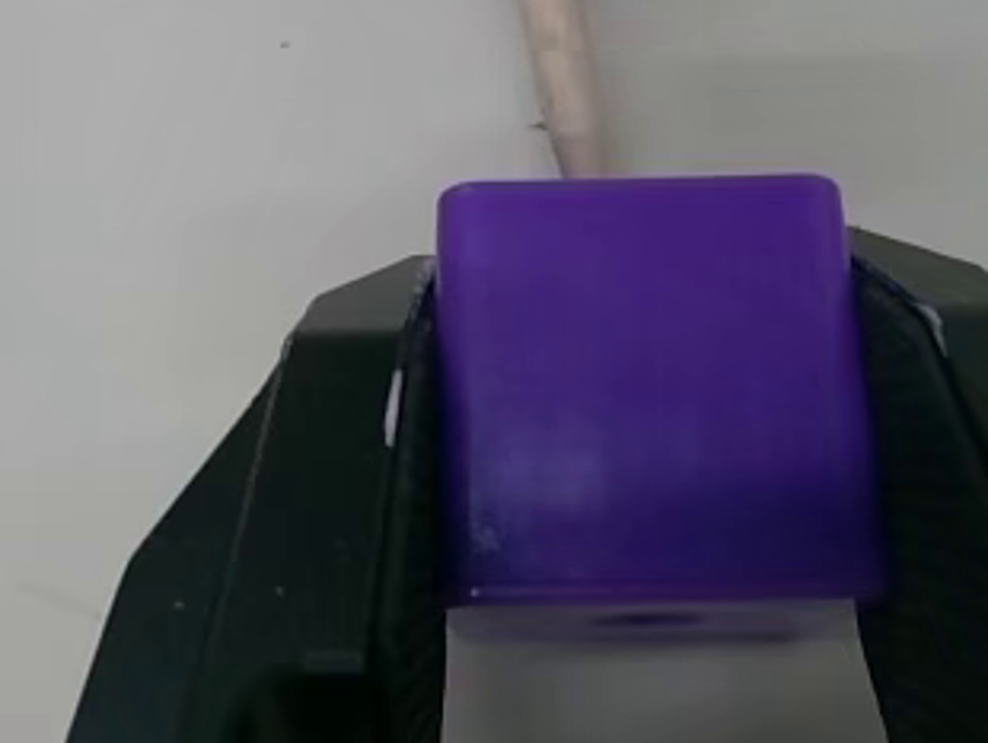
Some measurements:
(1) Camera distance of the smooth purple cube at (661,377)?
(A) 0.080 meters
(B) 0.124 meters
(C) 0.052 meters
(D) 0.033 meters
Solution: (A) 0.080 meters
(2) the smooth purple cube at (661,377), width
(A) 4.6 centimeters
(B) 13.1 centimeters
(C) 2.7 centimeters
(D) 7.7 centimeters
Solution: (C) 2.7 centimeters
